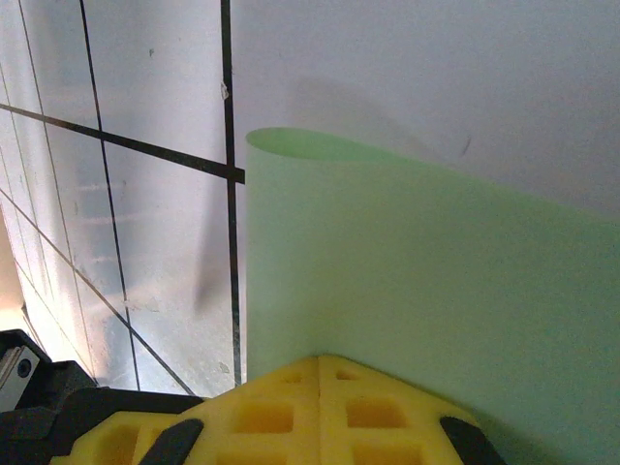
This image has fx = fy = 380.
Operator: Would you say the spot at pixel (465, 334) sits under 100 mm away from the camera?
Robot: yes
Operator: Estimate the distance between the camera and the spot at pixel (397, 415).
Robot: 69 mm
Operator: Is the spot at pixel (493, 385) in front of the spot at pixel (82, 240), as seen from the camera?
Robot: yes
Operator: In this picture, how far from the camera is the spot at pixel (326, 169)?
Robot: 71 mm
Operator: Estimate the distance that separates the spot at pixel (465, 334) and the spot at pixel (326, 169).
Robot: 38 mm
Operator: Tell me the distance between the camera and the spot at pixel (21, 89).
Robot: 258 mm
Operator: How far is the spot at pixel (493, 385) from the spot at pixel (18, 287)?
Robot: 694 mm
